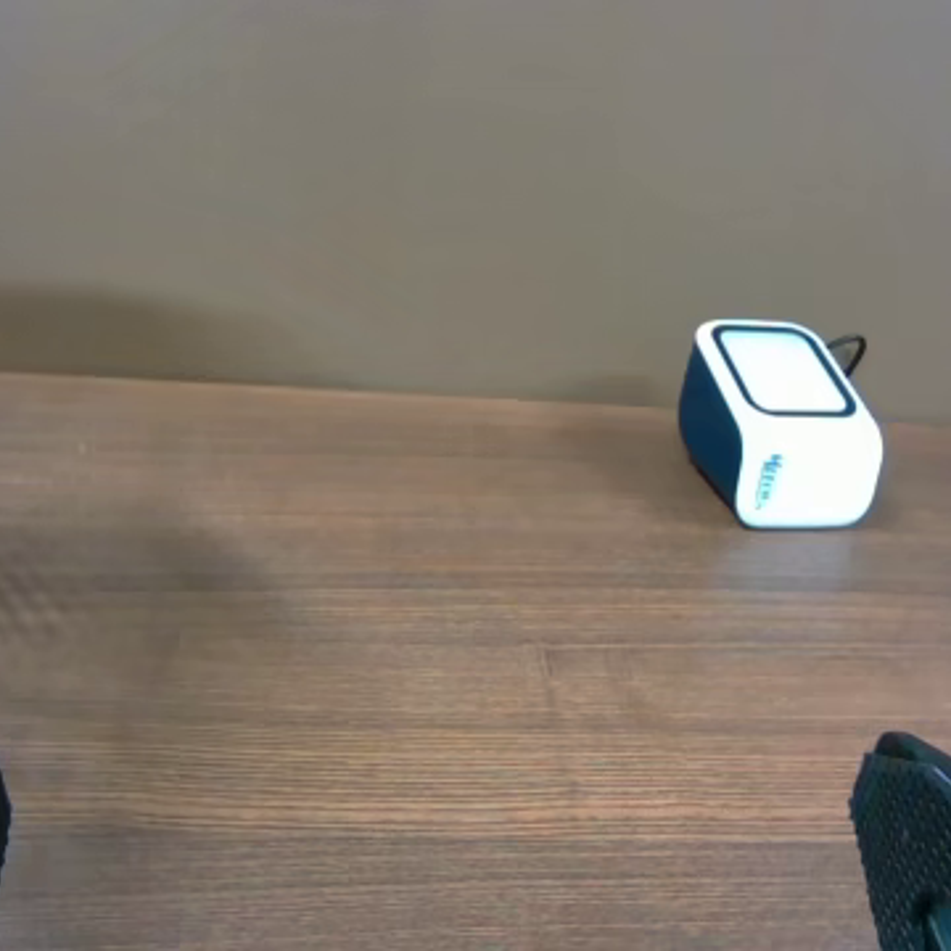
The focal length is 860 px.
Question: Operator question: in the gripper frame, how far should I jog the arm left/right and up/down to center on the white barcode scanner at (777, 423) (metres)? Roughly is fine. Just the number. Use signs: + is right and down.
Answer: [0.19, 0.11]

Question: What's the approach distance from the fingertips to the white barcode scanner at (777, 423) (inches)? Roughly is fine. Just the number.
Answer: 15

